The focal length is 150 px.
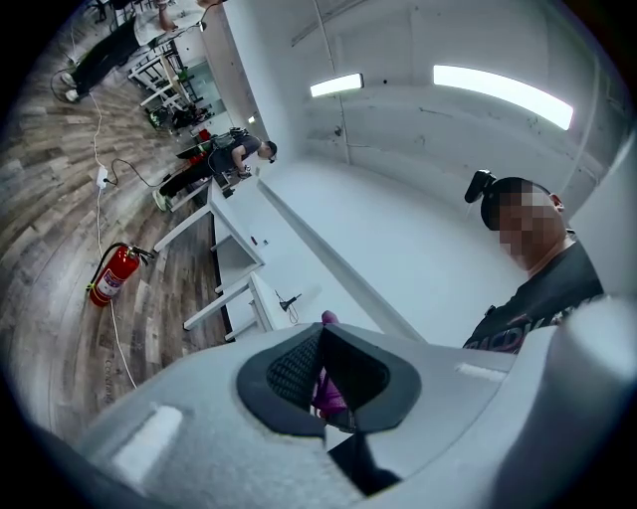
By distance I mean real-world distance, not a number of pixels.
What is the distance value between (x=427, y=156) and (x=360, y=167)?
49.03 inches

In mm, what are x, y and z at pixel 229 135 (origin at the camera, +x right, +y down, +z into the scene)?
(-1010, -1285, 1268)

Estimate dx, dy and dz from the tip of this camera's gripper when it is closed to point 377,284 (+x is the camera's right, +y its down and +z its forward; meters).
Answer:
(0.477, 0.231, 1.125)

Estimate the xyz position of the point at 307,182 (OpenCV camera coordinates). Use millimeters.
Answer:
(-255, -1264, 2593)

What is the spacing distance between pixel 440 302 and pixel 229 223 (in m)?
1.951

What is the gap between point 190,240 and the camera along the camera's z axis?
5.526ft

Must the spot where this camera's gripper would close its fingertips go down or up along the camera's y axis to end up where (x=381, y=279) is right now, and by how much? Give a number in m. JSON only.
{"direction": "down", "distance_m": 0.192}

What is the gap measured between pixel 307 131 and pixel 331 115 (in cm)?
114.3

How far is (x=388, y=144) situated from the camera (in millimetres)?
1944

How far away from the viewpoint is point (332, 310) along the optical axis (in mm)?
1295

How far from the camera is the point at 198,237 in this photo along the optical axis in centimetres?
196.0

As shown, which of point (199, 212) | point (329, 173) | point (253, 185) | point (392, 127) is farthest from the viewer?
point (253, 185)

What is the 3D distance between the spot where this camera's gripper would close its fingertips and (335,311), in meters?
1.273

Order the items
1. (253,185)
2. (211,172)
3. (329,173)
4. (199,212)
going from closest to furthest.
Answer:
(199,212) → (211,172) → (329,173) → (253,185)

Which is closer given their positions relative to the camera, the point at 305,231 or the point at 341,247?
the point at 341,247

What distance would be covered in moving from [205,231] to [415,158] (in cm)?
356.7

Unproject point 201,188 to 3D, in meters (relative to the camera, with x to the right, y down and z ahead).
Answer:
(-1.534, -0.817, 1.558)

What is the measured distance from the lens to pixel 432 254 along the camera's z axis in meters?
1.276

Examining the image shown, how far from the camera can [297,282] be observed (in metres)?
1.550

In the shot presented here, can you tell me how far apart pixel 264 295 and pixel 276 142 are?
148.17 inches

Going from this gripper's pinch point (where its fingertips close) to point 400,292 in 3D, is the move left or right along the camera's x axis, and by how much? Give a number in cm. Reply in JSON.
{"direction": "right", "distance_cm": 65.3}

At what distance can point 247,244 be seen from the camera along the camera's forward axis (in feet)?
4.893

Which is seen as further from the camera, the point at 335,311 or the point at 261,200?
the point at 261,200

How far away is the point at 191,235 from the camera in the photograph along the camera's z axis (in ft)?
5.797

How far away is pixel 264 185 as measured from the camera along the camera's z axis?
10.102 ft

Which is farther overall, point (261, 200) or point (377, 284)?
point (261, 200)

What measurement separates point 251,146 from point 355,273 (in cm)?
179.7
